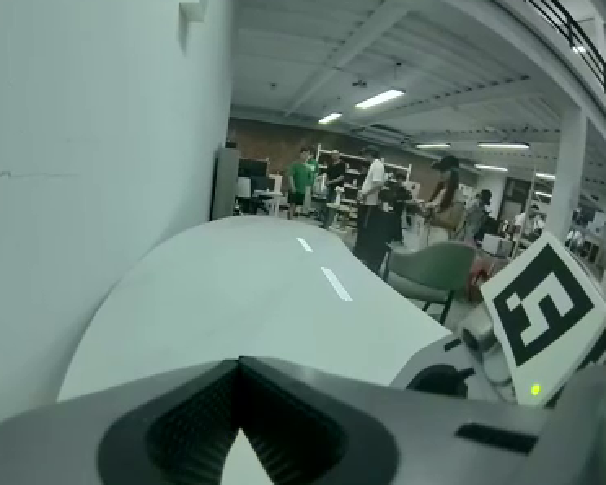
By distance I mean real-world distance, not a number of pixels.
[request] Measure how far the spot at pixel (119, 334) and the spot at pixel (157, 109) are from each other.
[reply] ~40.5 centimetres
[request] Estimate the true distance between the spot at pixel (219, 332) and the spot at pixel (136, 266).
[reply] ~22.8 centimetres
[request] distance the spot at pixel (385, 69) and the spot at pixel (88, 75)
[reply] ~396.2 centimetres
